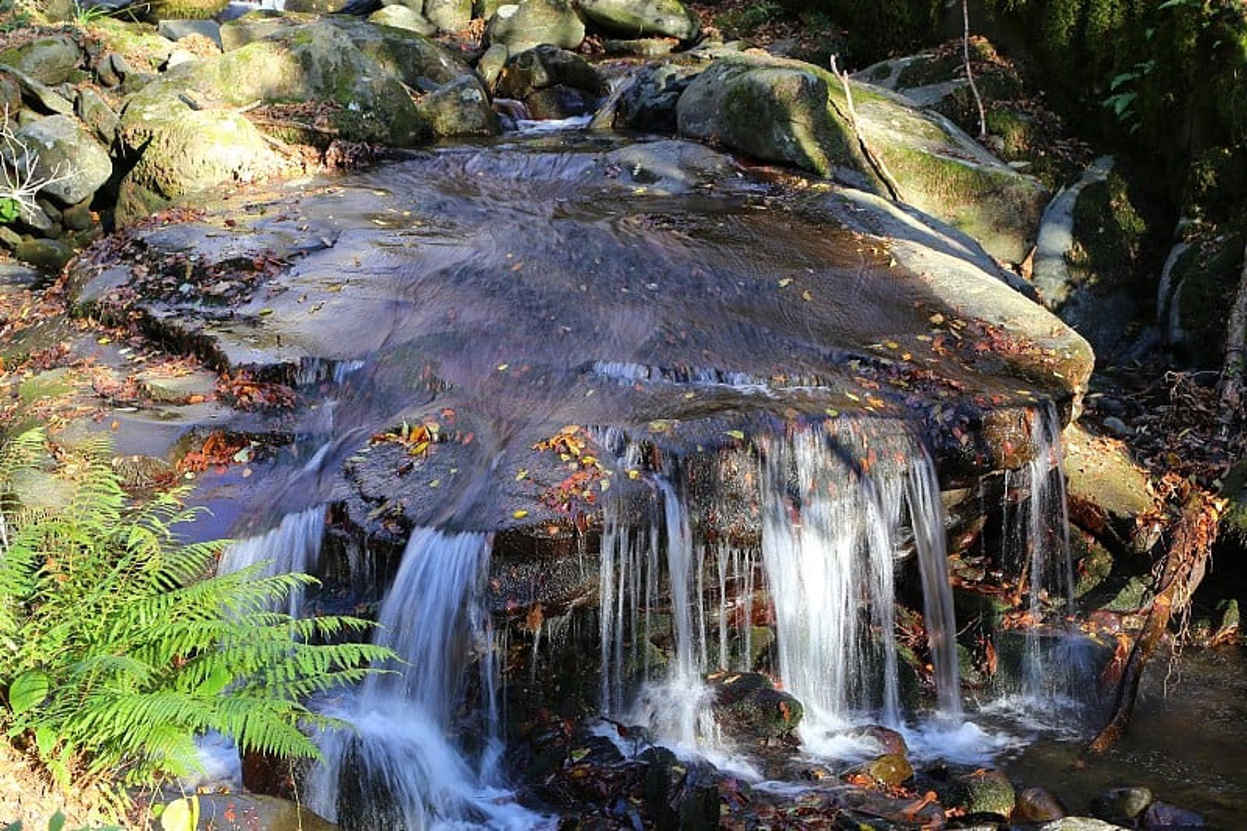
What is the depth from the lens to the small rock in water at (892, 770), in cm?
630.1
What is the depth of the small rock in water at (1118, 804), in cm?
602.3
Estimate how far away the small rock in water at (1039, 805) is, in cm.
604.3
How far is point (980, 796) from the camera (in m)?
5.988
